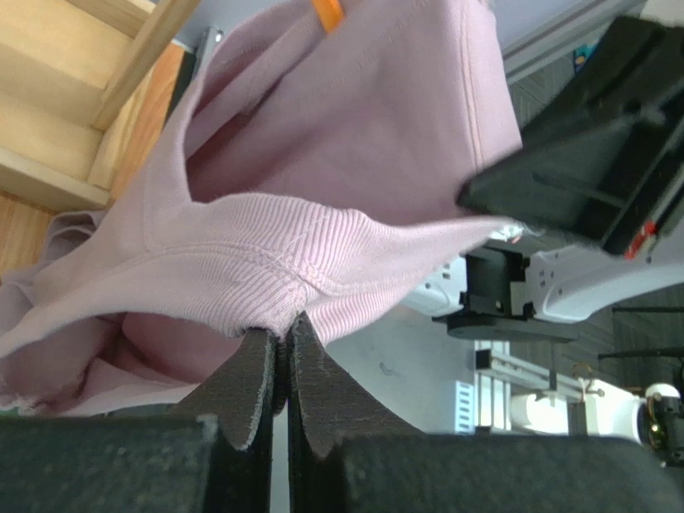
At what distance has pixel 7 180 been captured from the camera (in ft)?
1.41

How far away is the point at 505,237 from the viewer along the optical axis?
22.28 inches

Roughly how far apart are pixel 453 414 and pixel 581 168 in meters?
0.58

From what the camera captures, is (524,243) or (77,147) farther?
(524,243)

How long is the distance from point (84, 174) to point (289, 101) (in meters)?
0.33

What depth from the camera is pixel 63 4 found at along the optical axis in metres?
0.52

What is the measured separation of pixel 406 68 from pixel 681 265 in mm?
271

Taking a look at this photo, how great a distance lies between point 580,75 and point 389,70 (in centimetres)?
9.8

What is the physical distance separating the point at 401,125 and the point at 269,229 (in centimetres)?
11.1

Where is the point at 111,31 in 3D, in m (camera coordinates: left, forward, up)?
(0.247, 0.549, 0.241)

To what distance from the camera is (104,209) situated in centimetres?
46.2

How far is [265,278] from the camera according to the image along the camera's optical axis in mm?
144

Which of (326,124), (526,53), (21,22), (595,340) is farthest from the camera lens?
(595,340)

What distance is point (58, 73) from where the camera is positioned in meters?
0.50

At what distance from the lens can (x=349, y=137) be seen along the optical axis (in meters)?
0.25

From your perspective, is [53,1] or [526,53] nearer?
[53,1]

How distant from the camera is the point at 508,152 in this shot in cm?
23.8

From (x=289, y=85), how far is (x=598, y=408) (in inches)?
34.01

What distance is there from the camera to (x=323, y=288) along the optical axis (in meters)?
0.15

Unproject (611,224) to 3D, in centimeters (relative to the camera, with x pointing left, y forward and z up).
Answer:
(-12.2, 25.9, 1.5)

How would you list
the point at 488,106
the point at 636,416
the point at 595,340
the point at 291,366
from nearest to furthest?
the point at 291,366 < the point at 488,106 < the point at 636,416 < the point at 595,340

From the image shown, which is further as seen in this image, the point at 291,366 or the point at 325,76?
the point at 325,76

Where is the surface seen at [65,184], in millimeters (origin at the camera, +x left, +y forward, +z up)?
(237, 436, 62)
